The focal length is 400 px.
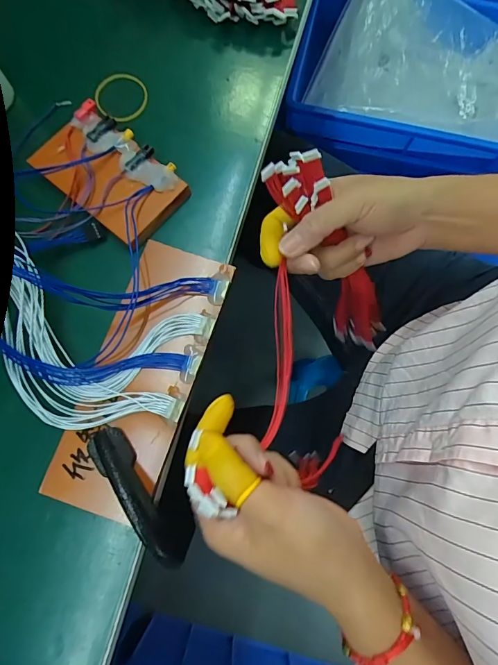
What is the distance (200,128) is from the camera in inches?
13.91

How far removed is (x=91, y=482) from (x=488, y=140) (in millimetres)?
714

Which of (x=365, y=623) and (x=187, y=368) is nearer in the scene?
(x=365, y=623)

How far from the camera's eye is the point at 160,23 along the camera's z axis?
1.301ft

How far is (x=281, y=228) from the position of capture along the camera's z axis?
308 mm

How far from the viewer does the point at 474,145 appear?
628 mm

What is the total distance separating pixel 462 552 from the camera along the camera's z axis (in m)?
0.196

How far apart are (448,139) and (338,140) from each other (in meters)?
0.176

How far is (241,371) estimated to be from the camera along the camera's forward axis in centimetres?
87.4

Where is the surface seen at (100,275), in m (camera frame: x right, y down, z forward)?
(-0.126, -0.048, 0.335)

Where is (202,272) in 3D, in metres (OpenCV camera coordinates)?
(-0.036, -0.047, 0.311)

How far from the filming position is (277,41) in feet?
1.225

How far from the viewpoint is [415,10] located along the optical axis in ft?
2.176

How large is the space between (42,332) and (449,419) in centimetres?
28.2

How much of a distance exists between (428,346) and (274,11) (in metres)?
0.329

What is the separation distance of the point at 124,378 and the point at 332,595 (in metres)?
0.190

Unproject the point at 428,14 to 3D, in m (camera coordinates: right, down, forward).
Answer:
(0.304, -0.538, 0.671)

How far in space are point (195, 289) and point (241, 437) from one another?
11.4 cm

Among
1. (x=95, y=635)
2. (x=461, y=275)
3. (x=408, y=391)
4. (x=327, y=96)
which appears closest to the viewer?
(x=95, y=635)

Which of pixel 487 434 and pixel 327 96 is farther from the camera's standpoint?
pixel 327 96

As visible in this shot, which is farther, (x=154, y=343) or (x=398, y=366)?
(x=398, y=366)

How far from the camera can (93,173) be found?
32.9cm

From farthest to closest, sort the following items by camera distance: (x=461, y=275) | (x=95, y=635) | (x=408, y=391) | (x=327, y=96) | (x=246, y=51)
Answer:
(x=327, y=96), (x=461, y=275), (x=246, y=51), (x=408, y=391), (x=95, y=635)
